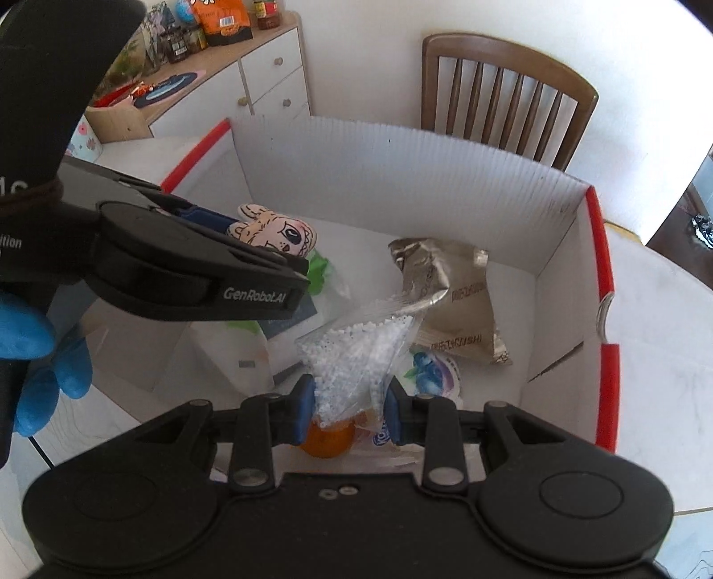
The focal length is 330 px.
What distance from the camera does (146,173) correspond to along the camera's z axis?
1.338ft

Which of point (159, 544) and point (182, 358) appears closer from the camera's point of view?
point (159, 544)

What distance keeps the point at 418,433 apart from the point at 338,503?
49 millimetres

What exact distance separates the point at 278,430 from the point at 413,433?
41 millimetres

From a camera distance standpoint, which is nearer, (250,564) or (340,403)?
(250,564)

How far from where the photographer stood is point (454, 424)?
78 mm

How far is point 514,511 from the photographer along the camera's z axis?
0.144 feet

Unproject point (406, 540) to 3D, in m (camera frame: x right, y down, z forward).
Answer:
(0.007, 0.037, 0.042)

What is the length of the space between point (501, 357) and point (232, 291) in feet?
0.597

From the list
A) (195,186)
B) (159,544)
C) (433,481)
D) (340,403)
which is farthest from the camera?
(195,186)

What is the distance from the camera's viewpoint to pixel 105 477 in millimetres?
44

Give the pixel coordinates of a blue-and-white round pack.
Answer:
(434, 372)

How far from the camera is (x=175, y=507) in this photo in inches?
1.66

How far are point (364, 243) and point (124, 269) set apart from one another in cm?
22.5

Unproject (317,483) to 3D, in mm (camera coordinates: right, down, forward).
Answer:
(-9, 34, 56)

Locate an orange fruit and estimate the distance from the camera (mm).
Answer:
(327,439), 168 mm

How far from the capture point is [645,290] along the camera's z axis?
0.819 ft

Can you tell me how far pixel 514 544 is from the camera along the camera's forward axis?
37 mm

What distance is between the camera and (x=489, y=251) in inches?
10.25
